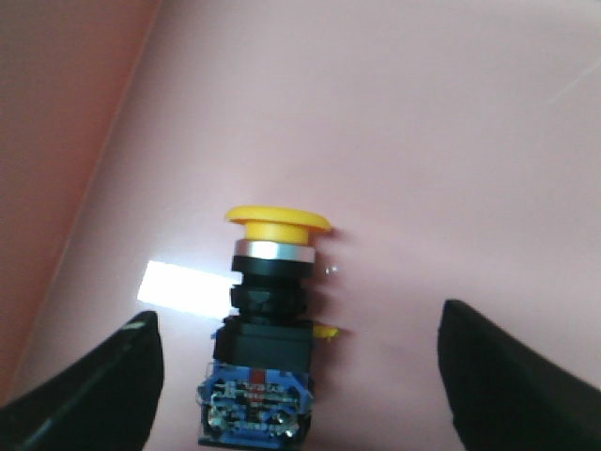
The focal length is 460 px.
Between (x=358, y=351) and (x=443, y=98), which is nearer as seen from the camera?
(x=358, y=351)

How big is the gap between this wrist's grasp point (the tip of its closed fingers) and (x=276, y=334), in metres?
0.03

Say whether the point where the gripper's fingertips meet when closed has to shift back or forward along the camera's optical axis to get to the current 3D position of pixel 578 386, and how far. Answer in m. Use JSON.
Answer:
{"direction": "back", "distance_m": 0.040}

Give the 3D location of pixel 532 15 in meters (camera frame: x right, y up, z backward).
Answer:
(0.099, 0.087, -0.201)

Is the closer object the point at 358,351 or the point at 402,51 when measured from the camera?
the point at 358,351

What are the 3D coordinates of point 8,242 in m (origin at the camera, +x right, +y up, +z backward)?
(-0.103, -0.009, -0.161)

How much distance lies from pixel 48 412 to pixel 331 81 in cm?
15.7

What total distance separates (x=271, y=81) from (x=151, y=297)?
0.324 ft

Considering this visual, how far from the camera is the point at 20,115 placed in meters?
0.16

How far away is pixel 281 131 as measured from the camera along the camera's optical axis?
0.19 m

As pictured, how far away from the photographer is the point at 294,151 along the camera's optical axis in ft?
0.61

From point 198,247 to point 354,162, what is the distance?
2.76 inches

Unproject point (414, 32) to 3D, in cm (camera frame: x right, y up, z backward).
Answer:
(4.7, 7.9, -19.8)

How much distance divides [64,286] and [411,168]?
14.1 cm

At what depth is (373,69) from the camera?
194mm

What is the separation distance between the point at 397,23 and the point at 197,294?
0.14m

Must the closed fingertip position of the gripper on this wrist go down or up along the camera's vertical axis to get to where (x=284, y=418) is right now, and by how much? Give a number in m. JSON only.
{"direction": "down", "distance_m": 0.028}

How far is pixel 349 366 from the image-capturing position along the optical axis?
0.17 m

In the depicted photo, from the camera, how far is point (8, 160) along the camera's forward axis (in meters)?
0.15

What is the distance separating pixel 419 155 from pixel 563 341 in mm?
87

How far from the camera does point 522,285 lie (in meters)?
0.17

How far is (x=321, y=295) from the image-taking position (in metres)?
0.17

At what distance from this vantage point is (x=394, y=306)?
172 millimetres

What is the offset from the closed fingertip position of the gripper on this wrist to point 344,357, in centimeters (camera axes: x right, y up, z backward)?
(1.4, -2.0, -5.1)

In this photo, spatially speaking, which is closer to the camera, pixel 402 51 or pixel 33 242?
pixel 33 242
